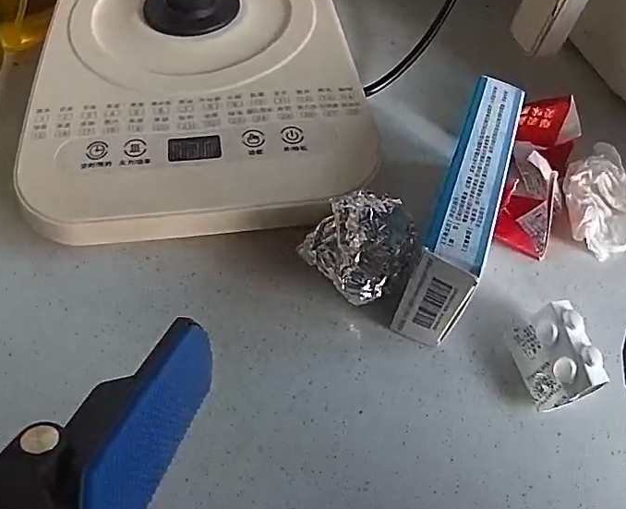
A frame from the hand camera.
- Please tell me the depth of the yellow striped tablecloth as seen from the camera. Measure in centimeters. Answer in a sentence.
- This photo doesn't show any yellow striped tablecloth.
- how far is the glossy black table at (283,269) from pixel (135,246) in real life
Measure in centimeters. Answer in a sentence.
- I can't answer that: there isn't a glossy black table in the photo.
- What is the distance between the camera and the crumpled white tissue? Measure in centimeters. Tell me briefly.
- About 27.3 cm from the camera.
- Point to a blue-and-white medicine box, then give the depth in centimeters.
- (463,199), 19.7 cm
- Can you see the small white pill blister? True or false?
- true
